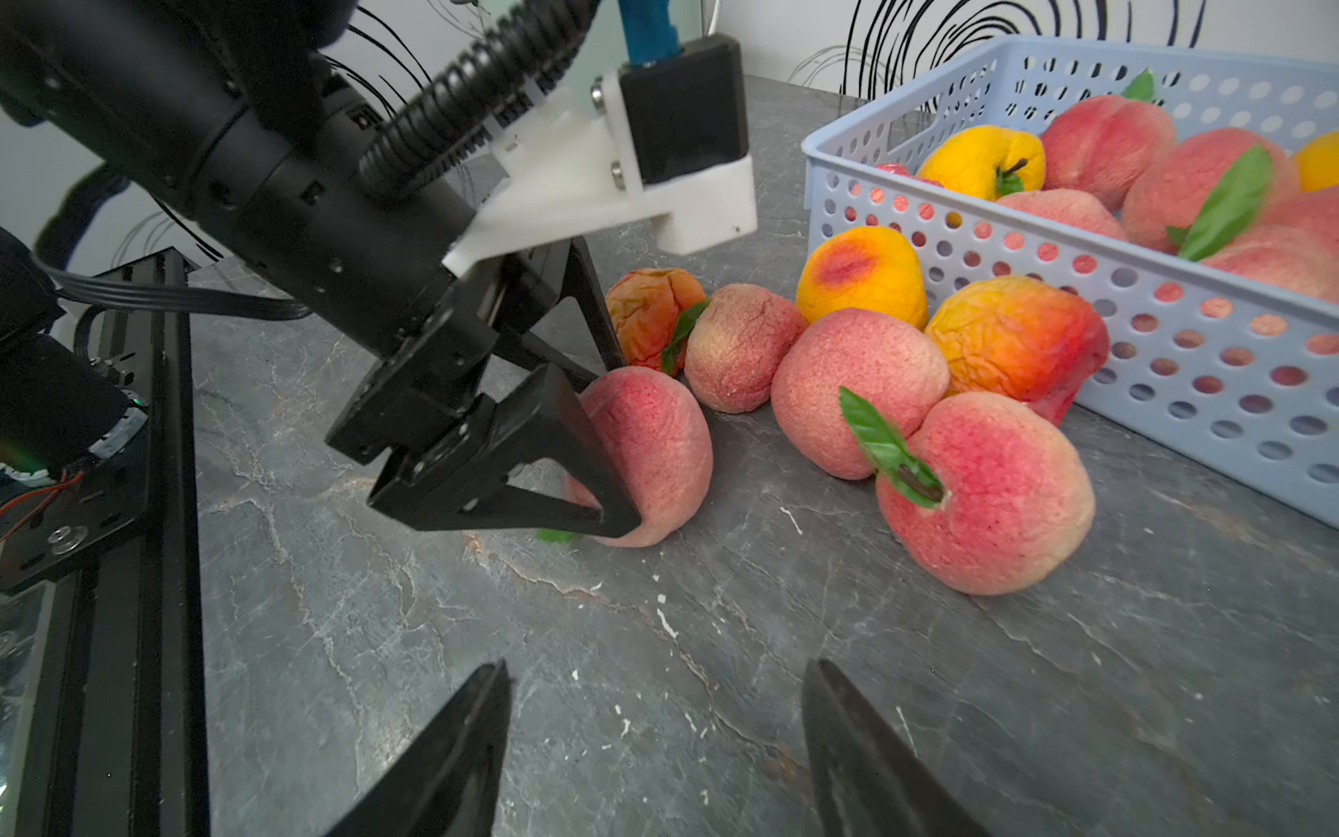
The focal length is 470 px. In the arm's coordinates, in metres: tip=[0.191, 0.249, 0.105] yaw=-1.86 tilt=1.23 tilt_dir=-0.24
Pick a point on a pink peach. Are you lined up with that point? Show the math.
Pink peach: at (655, 453)
Spot straight below the gripper: (696, 775)
Gap right in the picture: about -0.007 m
Gap up in the picture: about 0.089 m
Picture right, in the arm's axes = (cos(yaw), sin(yaw)) = (cos(-1.86), sin(-1.86)) = (-0.285, -0.958)
Picture up, in the arm's axes = (-sin(yaw), cos(yaw)) = (0.958, -0.285)
Move = gap right * picture right + gap up * picture up = -0.007 * (-0.285, -0.958) + 0.089 * (0.958, -0.285) = (0.087, -0.019) m
Target = tip + move = (0.191, 0.249) + (0.087, -0.019) = (0.278, 0.230) m
Length of the move = sqrt(0.087^2 + (-0.019)^2) = 0.089 m
Lined up (within 0.02 m)? 0.089 >= 0.02, so no
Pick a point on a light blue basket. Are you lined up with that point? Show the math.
Light blue basket: at (1194, 363)
Spot straight below the gripper: (696, 775)
Gap right in the picture: about 0.218 m
Gap up in the picture: about 0.121 m
Picture right, in the arm's axes = (cos(yaw), sin(yaw)) = (cos(-1.86), sin(-1.86)) = (-0.285, -0.958)
Picture up, in the arm's axes = (-sin(yaw), cos(yaw)) = (0.958, -0.285)
Move = gap right * picture right + gap up * picture up = 0.218 * (-0.285, -0.958) + 0.121 * (0.958, -0.285) = (0.054, -0.243) m
Target = tip + move = (0.191, 0.249) + (0.054, -0.243) = (0.245, 0.006) m
Length of the move = sqrt(0.054^2 + (-0.243)^2) = 0.249 m
Lined up (within 0.02 m)? 0.249 >= 0.02, so no
